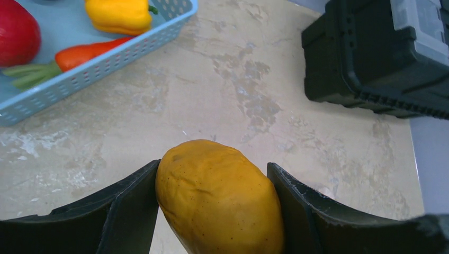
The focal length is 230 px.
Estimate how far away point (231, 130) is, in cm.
40.8
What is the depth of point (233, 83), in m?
0.428
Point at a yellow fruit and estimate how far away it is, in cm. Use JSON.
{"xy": [217, 196], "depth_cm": 9.5}
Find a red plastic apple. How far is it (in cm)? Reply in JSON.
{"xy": [20, 42], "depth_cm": 24.5}
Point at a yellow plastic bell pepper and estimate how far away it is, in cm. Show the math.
Location: (117, 16)
Edges: (89, 17), (151, 17)
Size in pixels = 151 - 89 = 62 px
Physical size ≈ 7.8 cm
Depth = focal length × physical size / size in pixels = 230 × 7.8 / 62 = 28.9 cm
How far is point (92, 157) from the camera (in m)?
0.308
